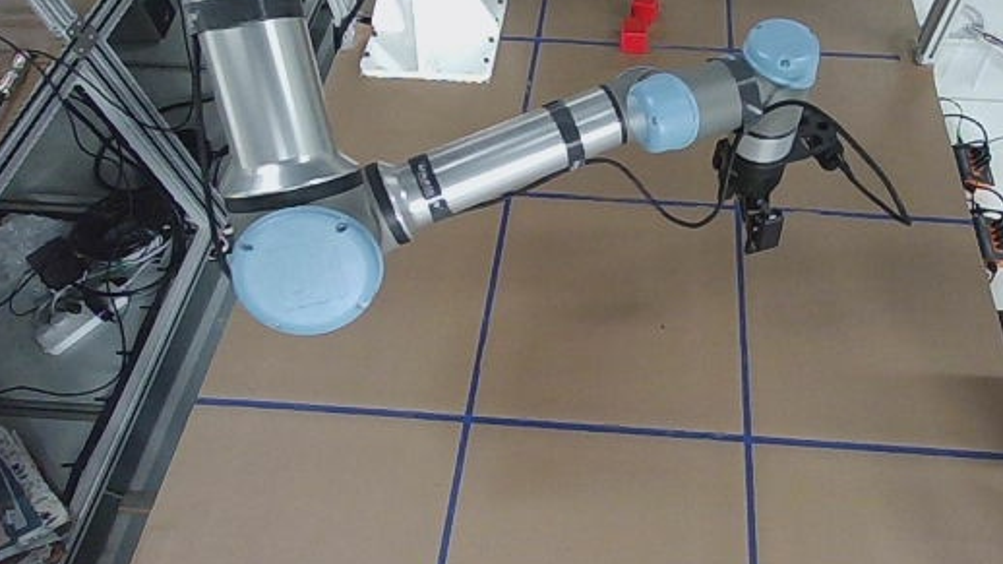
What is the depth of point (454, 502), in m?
0.958
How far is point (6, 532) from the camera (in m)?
1.489
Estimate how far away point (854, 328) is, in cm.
110.8
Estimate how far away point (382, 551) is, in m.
0.924
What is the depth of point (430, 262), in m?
1.173
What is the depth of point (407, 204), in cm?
75.7
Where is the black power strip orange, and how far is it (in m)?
(972, 159), 1.385 m
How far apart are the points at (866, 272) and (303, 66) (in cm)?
91.1
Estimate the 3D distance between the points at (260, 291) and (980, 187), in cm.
128.3
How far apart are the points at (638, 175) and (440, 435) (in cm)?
55.0
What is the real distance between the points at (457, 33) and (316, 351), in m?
0.678
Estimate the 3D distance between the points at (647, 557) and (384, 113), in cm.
91.0
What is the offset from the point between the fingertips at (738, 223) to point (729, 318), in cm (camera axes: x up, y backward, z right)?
-14.9, -13.8, 1.1
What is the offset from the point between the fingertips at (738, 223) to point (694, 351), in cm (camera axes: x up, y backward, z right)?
-19.5, -10.7, -4.7
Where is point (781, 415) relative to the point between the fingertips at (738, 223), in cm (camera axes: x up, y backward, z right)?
-27.6, -5.0, 7.1
